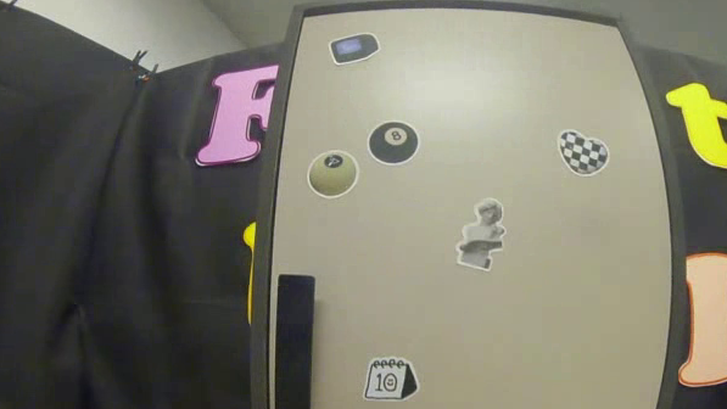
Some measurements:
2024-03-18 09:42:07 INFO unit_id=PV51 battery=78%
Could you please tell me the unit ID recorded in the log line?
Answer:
The unit ID in the log line is PV51.
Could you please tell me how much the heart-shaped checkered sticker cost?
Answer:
I'm afraid the price of that sticker can't be told from the photo.
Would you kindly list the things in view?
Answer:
Pale panel, dark frame, black handle, stickers, black fabric, colourful letters, clips
The point located at x=513, y=300 is how far from the camera? Answer in a sentence.
Answer:
Relative to the camera, the point located at x=513, y=300 sits at a depth of 288 mm.
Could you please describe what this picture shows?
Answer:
It shows a pale panel with a dark frame, decorated with several stickers, in front of black fabric with colourful letters on it.
At what distance from the camera does the black vertical handle located at x=295, y=353 appear? Answer in a sentence.
Answer:
As far as I can tell, the black vertical handle located at x=295, y=353 is 288 mm from the camera.
